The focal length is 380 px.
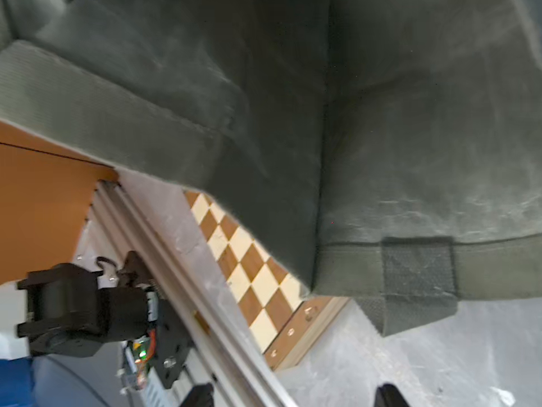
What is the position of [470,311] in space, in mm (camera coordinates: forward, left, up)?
(240, -130, -65)

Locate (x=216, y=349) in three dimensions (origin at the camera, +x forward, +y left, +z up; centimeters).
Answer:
(42.1, 5.8, -14.7)

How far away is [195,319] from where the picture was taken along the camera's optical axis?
454mm

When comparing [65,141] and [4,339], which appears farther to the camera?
[4,339]

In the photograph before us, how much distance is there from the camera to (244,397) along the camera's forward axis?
38.0cm

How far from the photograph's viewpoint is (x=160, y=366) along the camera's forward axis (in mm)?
476

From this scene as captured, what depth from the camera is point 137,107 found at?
0.488 ft

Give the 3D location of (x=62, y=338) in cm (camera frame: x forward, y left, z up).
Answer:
(41.9, 21.9, -13.2)

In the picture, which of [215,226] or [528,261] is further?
[215,226]

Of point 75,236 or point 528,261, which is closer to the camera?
point 528,261

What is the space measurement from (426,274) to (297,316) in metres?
0.124

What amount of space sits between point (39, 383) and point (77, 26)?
0.856 metres

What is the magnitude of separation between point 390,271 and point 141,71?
0.526ft

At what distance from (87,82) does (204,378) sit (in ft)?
1.187

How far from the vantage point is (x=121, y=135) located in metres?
0.147

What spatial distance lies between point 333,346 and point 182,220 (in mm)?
271

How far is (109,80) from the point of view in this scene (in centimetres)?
14.4

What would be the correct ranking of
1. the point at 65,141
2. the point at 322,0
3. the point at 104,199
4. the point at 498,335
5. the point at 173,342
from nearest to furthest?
the point at 65,141
the point at 498,335
the point at 322,0
the point at 173,342
the point at 104,199

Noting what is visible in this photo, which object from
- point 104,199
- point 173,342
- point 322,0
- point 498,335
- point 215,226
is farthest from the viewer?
point 104,199

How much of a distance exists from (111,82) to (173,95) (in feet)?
0.075

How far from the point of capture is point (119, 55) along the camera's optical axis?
0.145 meters

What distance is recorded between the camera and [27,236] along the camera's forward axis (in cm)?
70.4

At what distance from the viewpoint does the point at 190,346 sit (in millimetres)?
451
